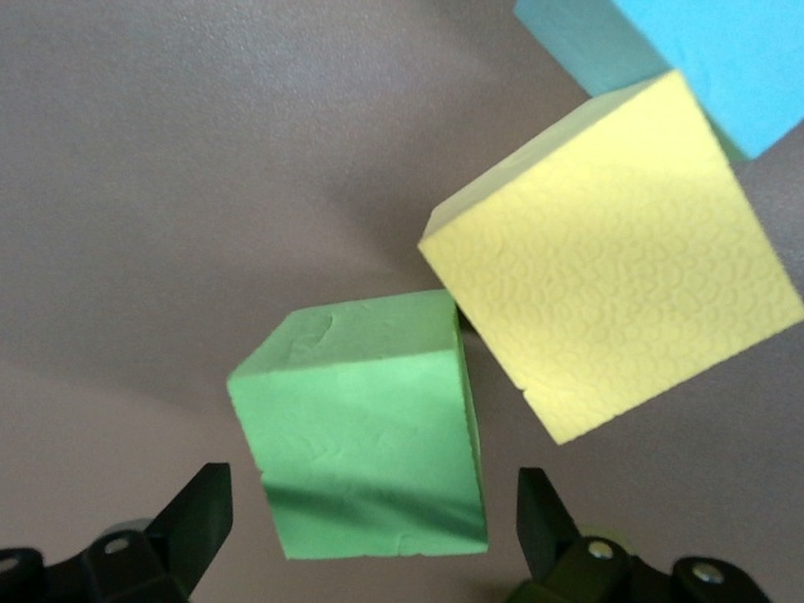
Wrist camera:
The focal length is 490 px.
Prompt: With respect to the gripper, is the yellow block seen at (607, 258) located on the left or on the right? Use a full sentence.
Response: With respect to the fingers, the yellow block seen at (607, 258) is located on the right.

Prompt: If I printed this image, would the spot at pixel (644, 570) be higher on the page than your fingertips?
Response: No.

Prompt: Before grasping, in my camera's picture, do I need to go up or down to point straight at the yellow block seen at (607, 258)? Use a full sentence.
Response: In the gripper's camera frame, the direction toward the yellow block seen at (607, 258) is up.

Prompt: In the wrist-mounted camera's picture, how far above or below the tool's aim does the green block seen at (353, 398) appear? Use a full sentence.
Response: In the end effector frame, the vertical misalignment between the approach axis and the green block seen at (353, 398) is 43 millimeters up.

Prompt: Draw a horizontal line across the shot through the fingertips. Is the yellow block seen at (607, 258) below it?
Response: No.

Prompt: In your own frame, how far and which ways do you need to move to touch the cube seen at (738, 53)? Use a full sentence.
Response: For the tool tip to get to the cube seen at (738, 53), move it 73 millimeters right, 116 millimeters up and 64 millimeters back.

